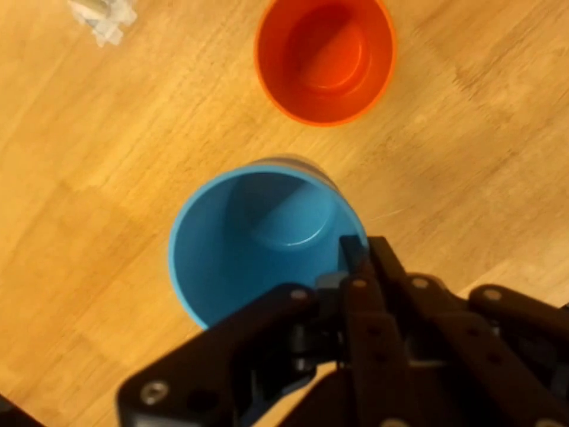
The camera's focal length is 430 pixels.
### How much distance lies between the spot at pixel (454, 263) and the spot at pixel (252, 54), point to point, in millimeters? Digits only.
246

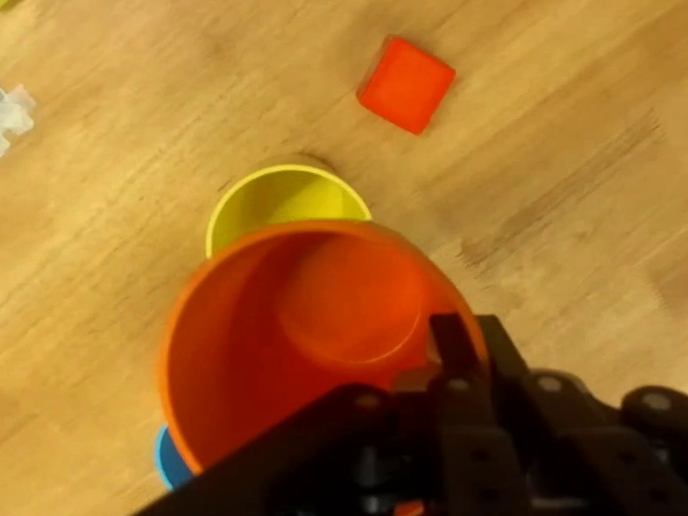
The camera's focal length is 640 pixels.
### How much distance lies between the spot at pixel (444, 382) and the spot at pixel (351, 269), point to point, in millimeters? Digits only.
96

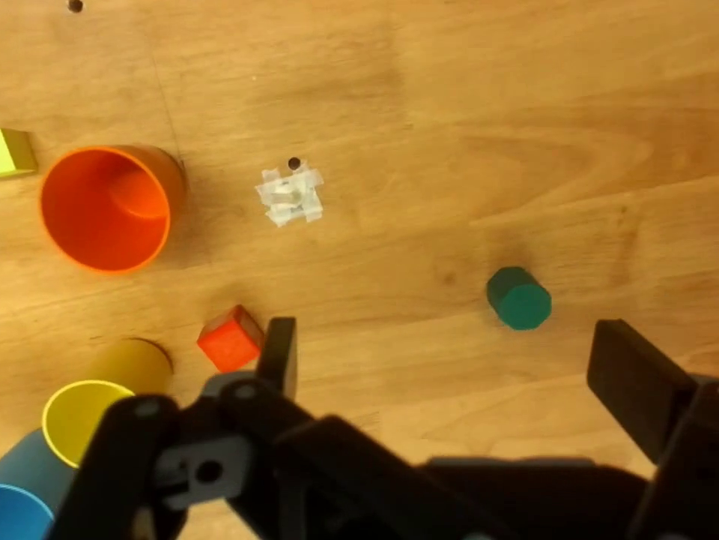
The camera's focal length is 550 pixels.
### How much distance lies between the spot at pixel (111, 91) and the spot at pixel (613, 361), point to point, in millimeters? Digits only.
360

